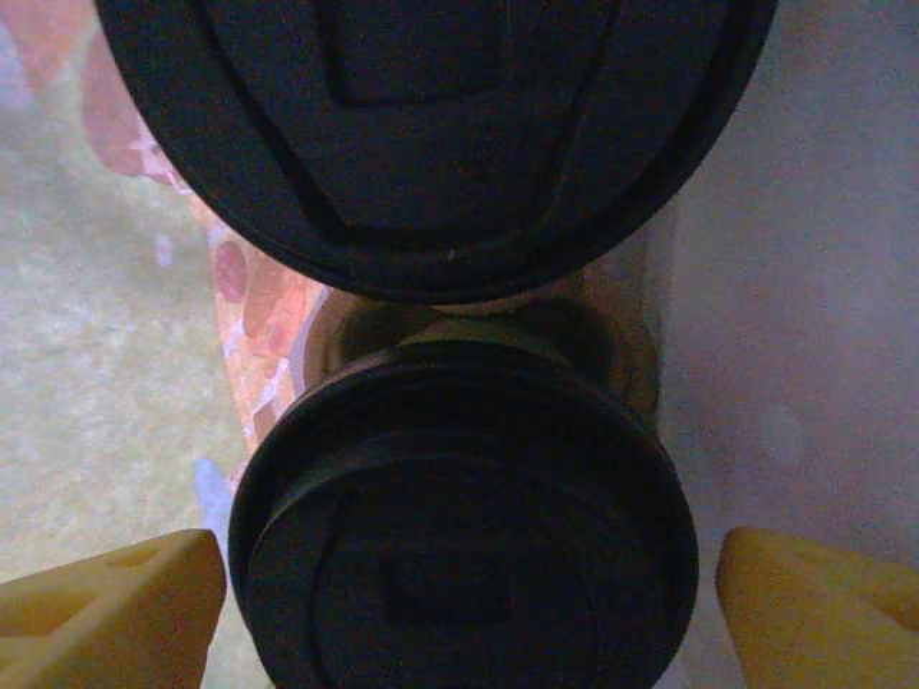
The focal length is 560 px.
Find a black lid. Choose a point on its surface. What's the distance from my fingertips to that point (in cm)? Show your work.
Where the fingertips would meet: at (469, 559), depth ≈ 9.3 cm
Black lid: at (445, 151), depth ≈ 6.7 cm
Ahead = object depth − fingertip depth = 6.7 − 9.3 = -2.6 cm
Right of the fingertips ≈ -0.3 cm
Down from the fingertips ≈ -5.8 cm
Total distance = √(ahead² + right² + down²) = √((-2.6)² + (-0.3)² + (-5.8)²) = 6.4 cm
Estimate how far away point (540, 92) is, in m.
0.064
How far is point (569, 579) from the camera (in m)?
0.078
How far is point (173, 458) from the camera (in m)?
0.117
